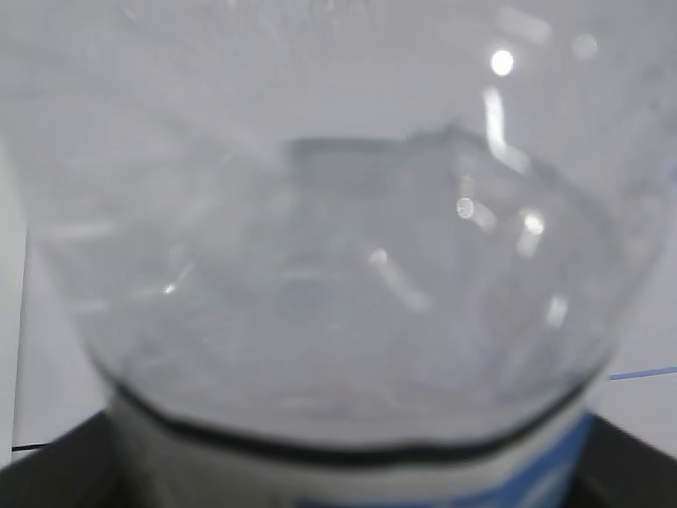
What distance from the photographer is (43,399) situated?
467 mm

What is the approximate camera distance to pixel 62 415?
1.515ft

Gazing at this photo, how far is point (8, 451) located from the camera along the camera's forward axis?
18.00 inches

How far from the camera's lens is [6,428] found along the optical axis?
460 mm

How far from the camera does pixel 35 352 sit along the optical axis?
48.0 cm

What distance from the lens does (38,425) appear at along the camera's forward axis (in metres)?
0.460
